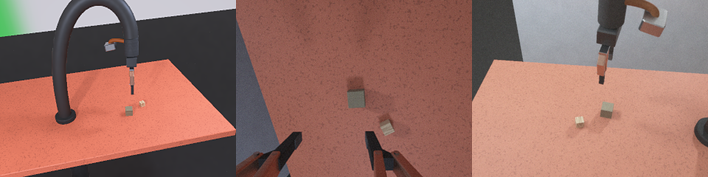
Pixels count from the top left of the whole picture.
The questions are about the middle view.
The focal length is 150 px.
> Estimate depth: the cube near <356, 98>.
Maybe 26.8 centimeters.
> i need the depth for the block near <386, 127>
The block near <386, 127> sits about 28.0 centimeters away.
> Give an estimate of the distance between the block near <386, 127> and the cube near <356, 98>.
It comes to 8.1 centimeters.
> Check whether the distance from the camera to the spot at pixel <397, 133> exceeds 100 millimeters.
yep
